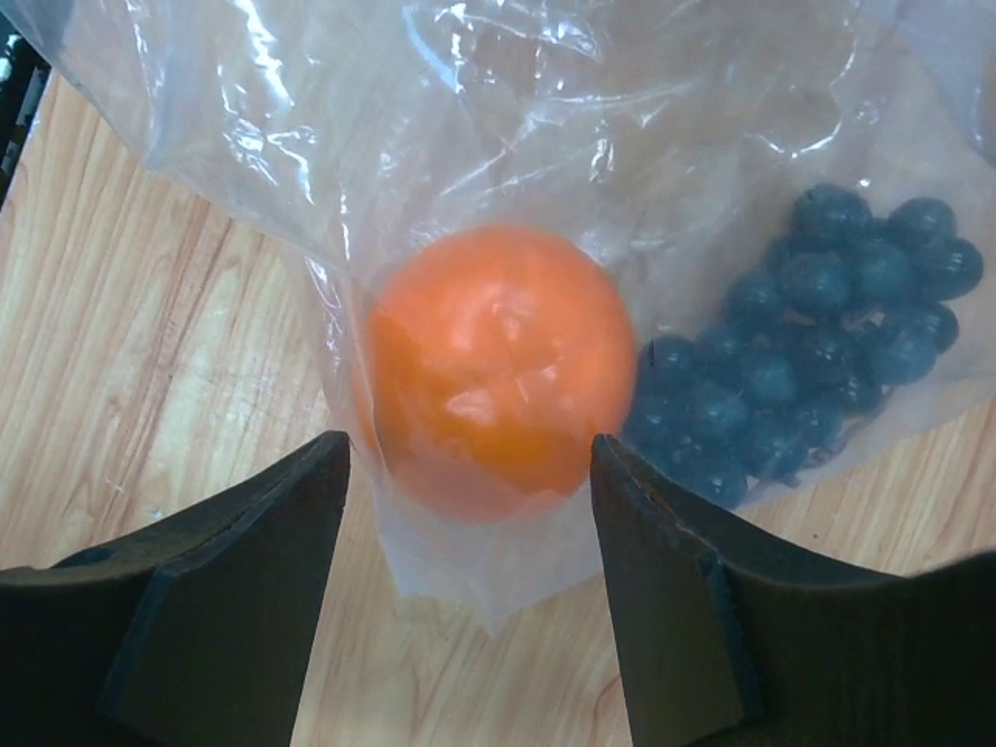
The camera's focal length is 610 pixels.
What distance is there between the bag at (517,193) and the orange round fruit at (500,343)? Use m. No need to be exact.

0.07 metres.

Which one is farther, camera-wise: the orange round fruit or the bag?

The bag.

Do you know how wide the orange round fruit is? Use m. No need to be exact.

0.08 metres.

